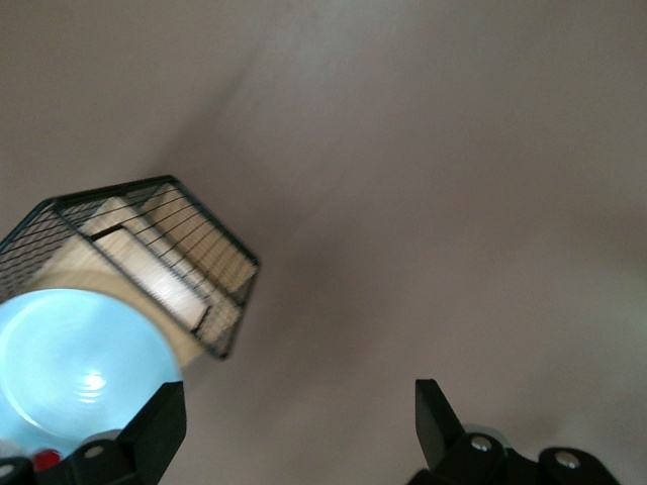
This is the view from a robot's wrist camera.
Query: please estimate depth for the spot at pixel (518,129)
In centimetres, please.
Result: About 49.2 centimetres.
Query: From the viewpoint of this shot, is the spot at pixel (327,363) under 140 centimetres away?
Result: Yes.
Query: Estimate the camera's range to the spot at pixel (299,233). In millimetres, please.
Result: About 513 millimetres.
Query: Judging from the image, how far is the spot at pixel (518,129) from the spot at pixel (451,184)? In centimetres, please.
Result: About 10.6 centimetres.
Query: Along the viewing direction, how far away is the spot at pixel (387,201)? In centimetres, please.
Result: About 50.8 centimetres.
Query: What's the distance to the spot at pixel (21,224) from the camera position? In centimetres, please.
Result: About 30.1 centimetres.
